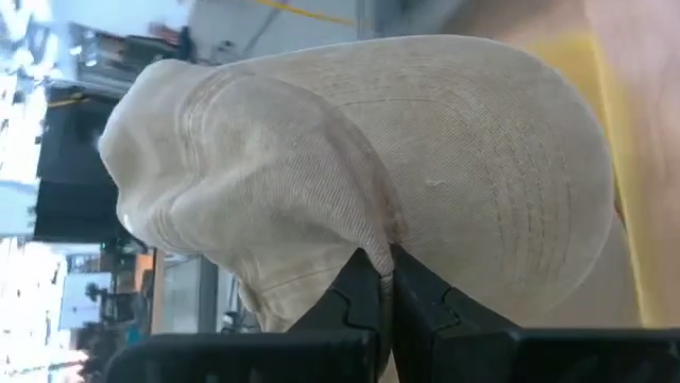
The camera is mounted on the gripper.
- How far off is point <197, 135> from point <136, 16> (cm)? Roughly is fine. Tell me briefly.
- Point <136, 16> and point <197, 135> sit about 481 cm from each other.
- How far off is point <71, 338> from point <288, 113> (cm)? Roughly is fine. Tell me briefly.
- Point <288, 113> and point <71, 338> sit about 342 cm from each other.
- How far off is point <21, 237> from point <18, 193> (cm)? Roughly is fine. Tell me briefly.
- Point <18, 193> and point <21, 237> sit about 34 cm from each other.
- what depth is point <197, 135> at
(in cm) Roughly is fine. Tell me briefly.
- Seen from the camera, point <197, 135> lies at a depth of 12 cm.
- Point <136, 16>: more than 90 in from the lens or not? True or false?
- True
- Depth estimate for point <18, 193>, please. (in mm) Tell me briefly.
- The estimated depth of point <18, 193> from the camera is 2594 mm.
